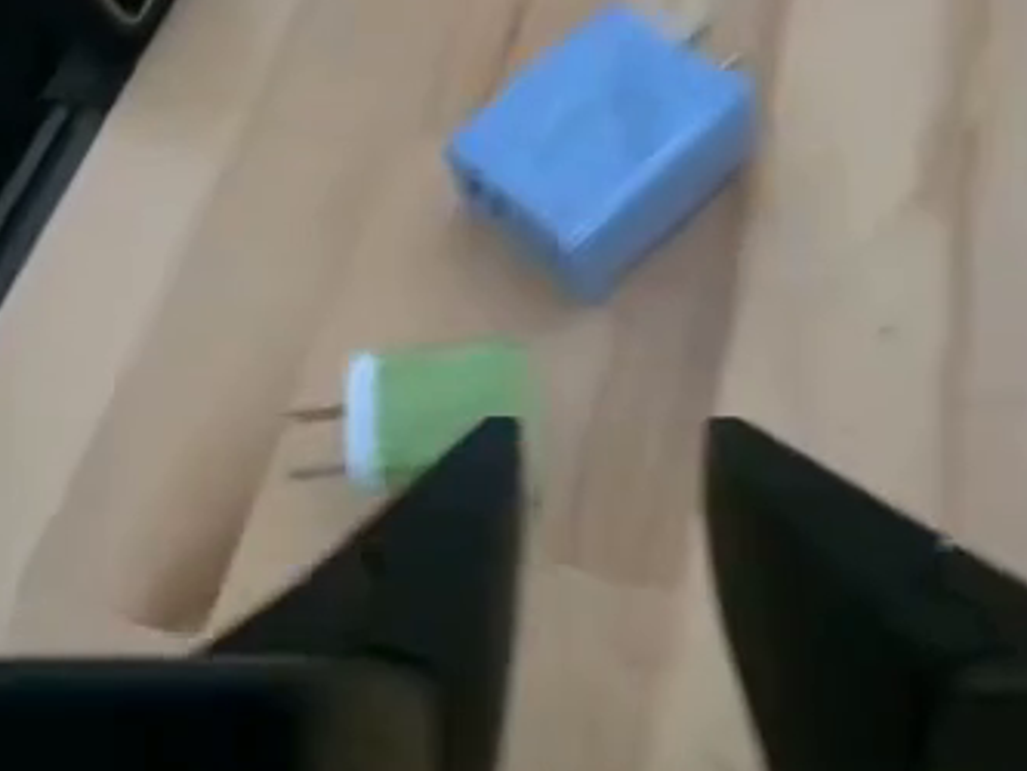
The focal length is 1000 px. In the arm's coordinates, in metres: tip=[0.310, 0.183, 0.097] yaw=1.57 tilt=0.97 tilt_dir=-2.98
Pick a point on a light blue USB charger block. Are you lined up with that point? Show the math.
Light blue USB charger block: at (602, 146)
Going straight down, the gripper lands at: (685, 656)
Error right in the image ≈ -0.005 m
Error up in the image ≈ 0.097 m
Image right, in the arm's axes = (cos(yaw), sin(yaw)) = (cos(1.57), sin(1.57)) = (0.001, 1.000)
Image up, in the arm's axes = (-sin(yaw), cos(yaw)) = (-1.000, 0.001)
Move = error right × image right + error up × image up = -0.005 × (0.001, 1.000) + 0.097 × (-1.000, 0.001) = (-0.097, -0.005) m
Goal = tip + move = (0.310, 0.183) + (-0.097, -0.005) = (0.213, 0.178) m
Distance to move = √((-0.097)² + (-0.005)²) = 0.097 m
Lined up (within 0.02 m)? 0.097 ≥ 0.02, so no
